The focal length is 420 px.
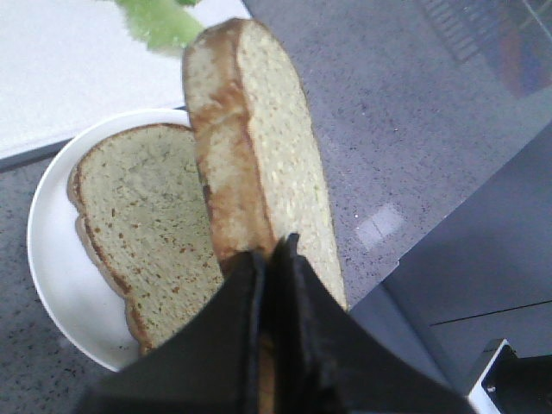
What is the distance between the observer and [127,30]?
334mm

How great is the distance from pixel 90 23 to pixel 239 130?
0.854 feet

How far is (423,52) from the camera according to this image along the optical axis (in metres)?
0.56

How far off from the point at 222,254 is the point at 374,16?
495 millimetres

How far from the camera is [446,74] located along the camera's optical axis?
1.849 feet

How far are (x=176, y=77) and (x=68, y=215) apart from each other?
0.14 metres

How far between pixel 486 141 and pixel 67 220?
496mm

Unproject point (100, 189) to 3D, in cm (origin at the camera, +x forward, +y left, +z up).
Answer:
(25.7, 10.7, -0.1)

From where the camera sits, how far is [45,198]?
0.25m

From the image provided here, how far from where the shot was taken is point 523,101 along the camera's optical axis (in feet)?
2.12

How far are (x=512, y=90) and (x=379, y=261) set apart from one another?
0.43 metres

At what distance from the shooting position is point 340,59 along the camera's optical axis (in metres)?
0.47

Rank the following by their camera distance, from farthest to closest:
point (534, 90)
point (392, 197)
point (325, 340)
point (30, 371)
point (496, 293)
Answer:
point (496, 293) → point (534, 90) → point (392, 197) → point (30, 371) → point (325, 340)

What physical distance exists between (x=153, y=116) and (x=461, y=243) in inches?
40.38

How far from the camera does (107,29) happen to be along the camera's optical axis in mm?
326

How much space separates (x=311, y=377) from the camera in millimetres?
67

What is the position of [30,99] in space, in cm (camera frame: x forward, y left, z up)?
(27.6, 16.0, 5.7)

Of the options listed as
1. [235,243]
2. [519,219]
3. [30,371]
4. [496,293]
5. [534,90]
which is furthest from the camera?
[496,293]

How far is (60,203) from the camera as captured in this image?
0.26 meters

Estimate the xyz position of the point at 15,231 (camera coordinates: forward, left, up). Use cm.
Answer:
(24.7, 15.2, -2.5)

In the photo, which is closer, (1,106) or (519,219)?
(1,106)

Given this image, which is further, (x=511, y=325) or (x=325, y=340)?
(x=511, y=325)

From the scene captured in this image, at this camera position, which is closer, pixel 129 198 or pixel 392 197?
pixel 129 198
